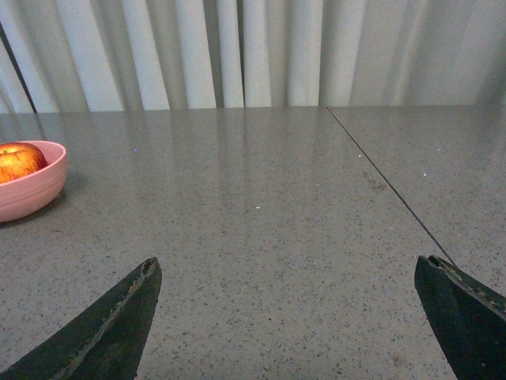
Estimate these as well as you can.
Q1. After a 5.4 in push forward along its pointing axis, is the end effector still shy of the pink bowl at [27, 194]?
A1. yes

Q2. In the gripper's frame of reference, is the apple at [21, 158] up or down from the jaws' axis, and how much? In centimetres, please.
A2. 6.9 cm down

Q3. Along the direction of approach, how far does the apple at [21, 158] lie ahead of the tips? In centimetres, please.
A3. 24.1 cm

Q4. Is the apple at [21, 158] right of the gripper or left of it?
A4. left

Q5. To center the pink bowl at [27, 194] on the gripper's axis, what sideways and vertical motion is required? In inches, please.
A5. 9.3 in to the left, then 3.5 in down

